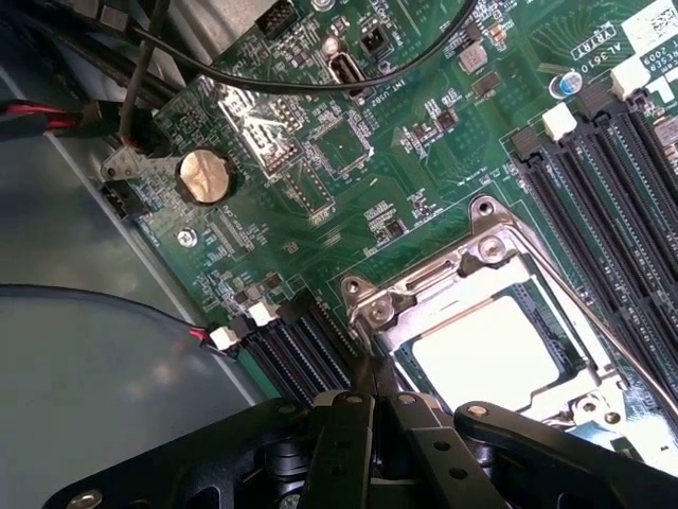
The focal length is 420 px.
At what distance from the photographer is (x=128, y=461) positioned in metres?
0.083

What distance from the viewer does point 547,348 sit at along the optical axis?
0.149 meters

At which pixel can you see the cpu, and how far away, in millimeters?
(489, 350), 152 millimeters

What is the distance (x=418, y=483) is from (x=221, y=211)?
12.3 centimetres

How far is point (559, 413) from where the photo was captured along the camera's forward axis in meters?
0.159

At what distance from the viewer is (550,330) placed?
149mm

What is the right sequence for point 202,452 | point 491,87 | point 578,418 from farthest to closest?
point 578,418
point 491,87
point 202,452

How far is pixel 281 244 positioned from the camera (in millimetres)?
165

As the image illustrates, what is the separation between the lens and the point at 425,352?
0.157 m

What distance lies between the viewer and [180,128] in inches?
6.30

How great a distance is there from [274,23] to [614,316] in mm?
154

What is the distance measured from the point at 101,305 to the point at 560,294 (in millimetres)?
160

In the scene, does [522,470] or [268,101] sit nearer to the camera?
[522,470]

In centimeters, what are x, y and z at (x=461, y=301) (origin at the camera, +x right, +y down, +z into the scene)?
(4.4, 1.5, 14.9)

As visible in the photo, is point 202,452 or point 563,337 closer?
point 202,452

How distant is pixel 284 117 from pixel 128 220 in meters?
0.079

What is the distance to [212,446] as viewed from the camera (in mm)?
89

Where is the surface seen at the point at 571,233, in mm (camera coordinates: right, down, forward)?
(79, -9, 140)
